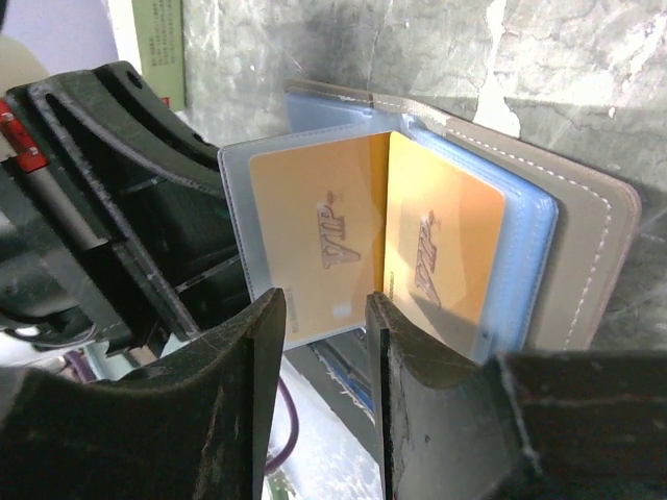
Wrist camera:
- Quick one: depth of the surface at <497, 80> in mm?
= 112
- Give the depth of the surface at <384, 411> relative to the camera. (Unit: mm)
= 99
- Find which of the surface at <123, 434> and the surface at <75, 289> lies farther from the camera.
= surface at <75, 289>
